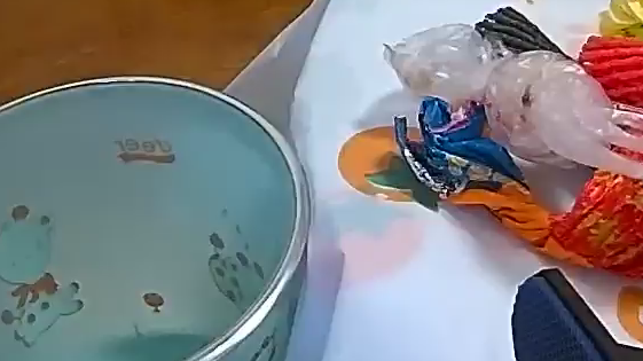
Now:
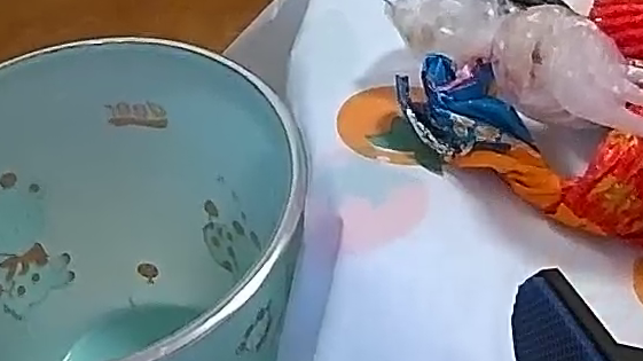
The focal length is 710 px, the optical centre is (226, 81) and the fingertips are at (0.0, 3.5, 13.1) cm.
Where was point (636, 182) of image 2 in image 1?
[620, 218]
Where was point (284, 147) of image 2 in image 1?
[287, 183]
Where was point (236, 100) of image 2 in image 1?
[240, 137]
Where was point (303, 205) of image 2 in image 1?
[306, 239]
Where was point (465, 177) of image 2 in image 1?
[460, 213]
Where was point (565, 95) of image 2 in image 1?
[552, 137]
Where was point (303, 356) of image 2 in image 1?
out of view
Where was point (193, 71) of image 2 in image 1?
[199, 109]
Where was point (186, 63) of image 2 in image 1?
[192, 101]
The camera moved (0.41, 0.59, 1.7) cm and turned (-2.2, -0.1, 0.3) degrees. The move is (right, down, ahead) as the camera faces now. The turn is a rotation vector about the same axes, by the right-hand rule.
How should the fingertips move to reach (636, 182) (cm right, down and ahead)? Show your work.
Match in image 1: (620, 218)
Lens distortion: significant, but it mostly cancels in the depth
Corrected for the turn = (620, 218) rotated by (2.2, 0.1, -0.3) degrees = (620, 188)
Shift in x = 620 - 636 = -16 px
Pixels from centre = 620 - 226 = 394 px
Depth = (focal length × move right - pixels from centre × move ahead) / shift = (710 × 0.41 - 394 × 1.7) / (-16) = (291.1 - 669.8) / (-16) = -378.7 / (-16) = 23.7 cm
Right of the camera ≈ 15.7 cm
Down from the camera ≈ 3.9 cm
From the fingertips = (right, down, depth) - fingertips = (15.7, 3.9, 23.7) - (0.0, 3.5, 13.1) = (15.7, 0.4, 10.6) cm
Between the fingers? no
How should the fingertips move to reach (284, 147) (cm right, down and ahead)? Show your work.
Match in image 1: (287, 183)
Lens distortion: small
Corrected for the turn = (287, 183) rotated by (2.2, 0.1, -0.3) degrees = (288, 155)
Shift in y = 155 - 147 = 8 px, too small to triangulate
Depth by eye ≈ 32.7 cm
Right of the camera = (x - centre x) × depth / focal length = (284 - 226) × 32.7 / 710 = 2.7 cm
Down from the camera = (y - centre y) × depth / focal length = (147 - 81) × 32.7 / 710 = 3.0 cm
From the fingertips = (right, down, depth) - fingertips = (2.7, 3.0, 32.7) - (0.0, 3.5, 13.1) = (2.7, -0.5, 19.6) cm
Between the fingers? no
